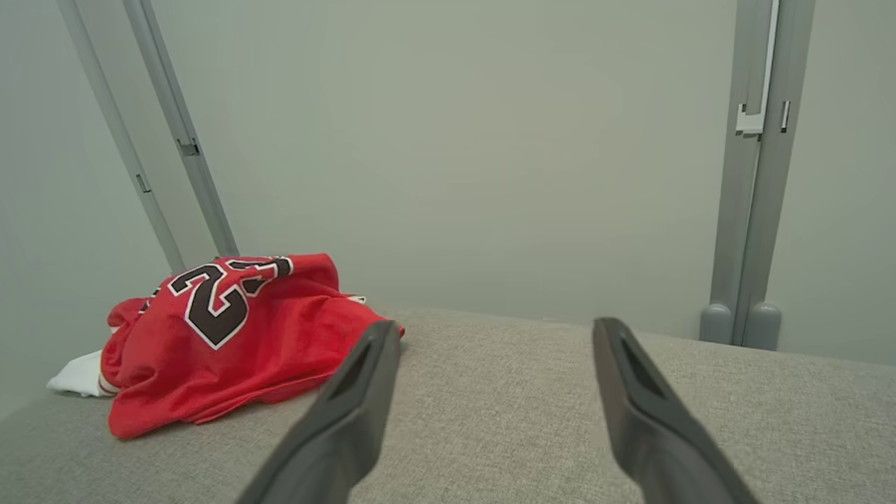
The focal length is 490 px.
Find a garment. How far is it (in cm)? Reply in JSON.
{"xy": [231, 341], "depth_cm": 33.7}
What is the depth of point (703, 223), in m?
0.57
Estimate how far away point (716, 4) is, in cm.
47.0
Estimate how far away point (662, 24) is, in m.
0.50
